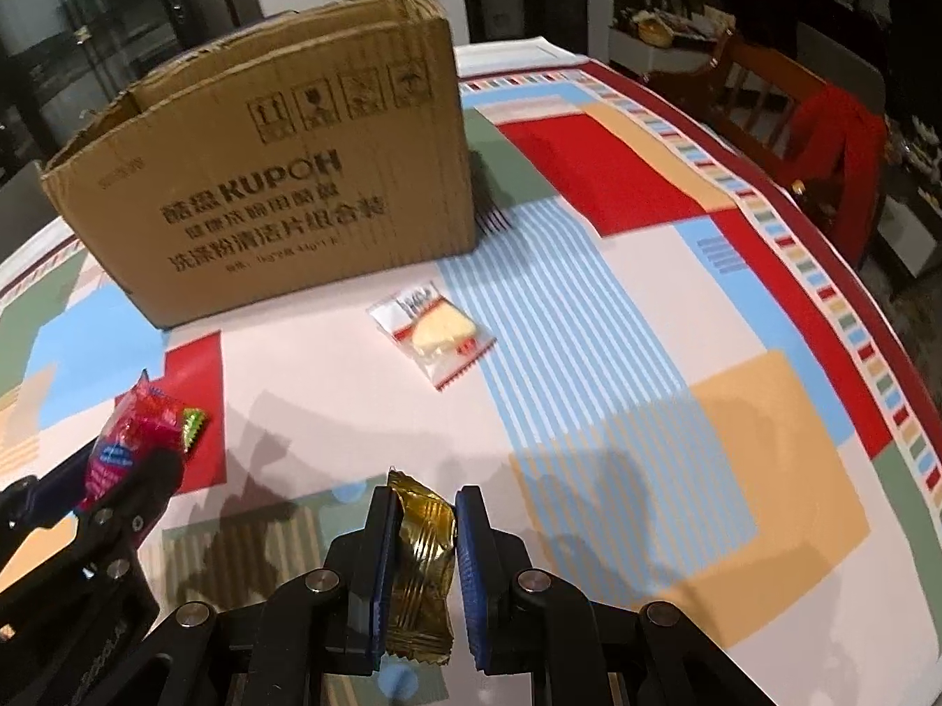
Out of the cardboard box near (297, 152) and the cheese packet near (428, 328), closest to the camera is the cardboard box.
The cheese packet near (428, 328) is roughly 4 centimetres across.
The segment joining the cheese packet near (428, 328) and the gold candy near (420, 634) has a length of 15 centimetres.
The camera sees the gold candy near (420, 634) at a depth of 10 centimetres.
